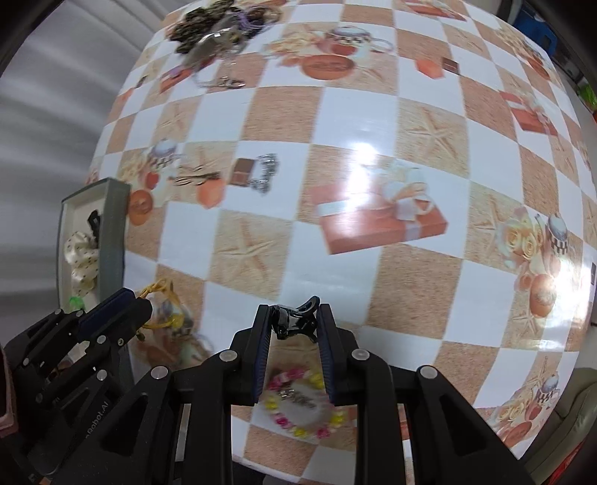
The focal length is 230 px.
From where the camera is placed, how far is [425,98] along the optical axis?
0.142m

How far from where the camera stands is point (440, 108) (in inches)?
5.47

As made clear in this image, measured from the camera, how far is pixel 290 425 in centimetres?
16.1

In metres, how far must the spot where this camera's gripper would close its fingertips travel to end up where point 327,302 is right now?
0.041

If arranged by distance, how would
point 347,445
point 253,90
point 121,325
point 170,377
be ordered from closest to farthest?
point 170,377 < point 121,325 < point 347,445 < point 253,90

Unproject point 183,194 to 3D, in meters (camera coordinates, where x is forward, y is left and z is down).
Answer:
(0.197, 0.105, -0.057)

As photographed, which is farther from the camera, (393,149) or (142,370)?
(142,370)

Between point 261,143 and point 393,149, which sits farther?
point 261,143

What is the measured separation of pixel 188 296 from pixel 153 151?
174 millimetres

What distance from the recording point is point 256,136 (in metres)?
0.179

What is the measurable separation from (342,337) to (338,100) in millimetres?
182

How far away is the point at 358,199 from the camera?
0.158m

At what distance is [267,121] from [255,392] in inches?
7.82

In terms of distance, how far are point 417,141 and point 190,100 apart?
0.242 metres

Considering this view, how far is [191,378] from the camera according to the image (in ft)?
0.217

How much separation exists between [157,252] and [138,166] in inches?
4.69

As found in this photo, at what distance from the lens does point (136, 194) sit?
217 millimetres

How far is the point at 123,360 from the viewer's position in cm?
20.5

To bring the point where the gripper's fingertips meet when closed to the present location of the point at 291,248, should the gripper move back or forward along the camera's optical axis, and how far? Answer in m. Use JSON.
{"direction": "forward", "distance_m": 0.041}

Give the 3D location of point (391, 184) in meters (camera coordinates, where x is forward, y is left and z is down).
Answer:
(0.152, -0.073, -0.052)

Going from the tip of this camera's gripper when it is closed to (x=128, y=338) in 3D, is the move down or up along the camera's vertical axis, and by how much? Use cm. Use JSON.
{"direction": "down", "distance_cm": 1.9}

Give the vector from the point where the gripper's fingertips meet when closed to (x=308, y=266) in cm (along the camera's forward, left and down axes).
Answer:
(3.7, -1.0, -2.8)

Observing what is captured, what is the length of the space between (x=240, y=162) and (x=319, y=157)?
68 millimetres

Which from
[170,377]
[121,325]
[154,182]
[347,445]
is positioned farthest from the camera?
[154,182]

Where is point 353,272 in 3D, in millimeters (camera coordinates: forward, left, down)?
(159, -43, 13)

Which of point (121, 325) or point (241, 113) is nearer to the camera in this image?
point (121, 325)

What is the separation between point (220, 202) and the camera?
0.186m
